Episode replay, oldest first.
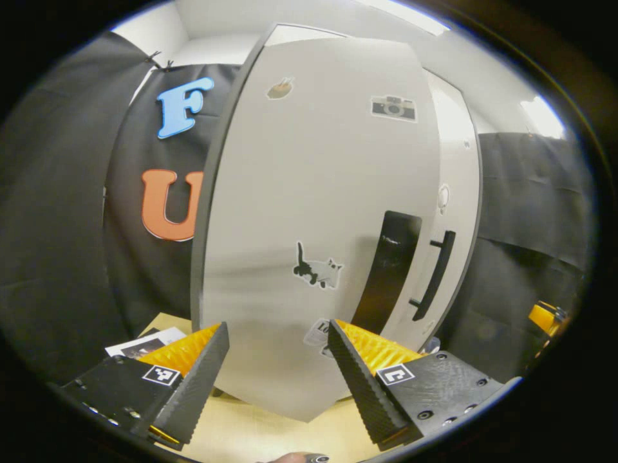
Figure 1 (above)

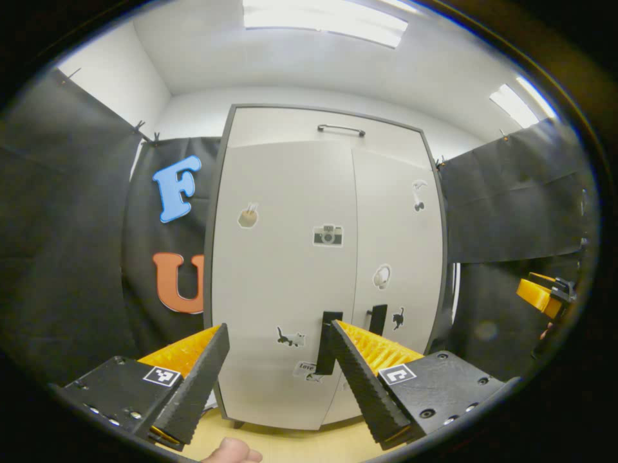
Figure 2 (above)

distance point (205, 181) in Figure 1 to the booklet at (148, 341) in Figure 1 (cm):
54
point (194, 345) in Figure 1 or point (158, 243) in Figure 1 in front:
point (194, 345) in Figure 1
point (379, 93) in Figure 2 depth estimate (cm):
161
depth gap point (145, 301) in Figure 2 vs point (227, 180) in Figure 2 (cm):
29
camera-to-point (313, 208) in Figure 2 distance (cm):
37
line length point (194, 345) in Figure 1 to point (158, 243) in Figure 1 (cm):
75
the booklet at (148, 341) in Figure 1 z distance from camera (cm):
36
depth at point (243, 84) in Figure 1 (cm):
22
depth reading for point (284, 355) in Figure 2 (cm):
33
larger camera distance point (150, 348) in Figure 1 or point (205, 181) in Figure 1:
point (150, 348) in Figure 1
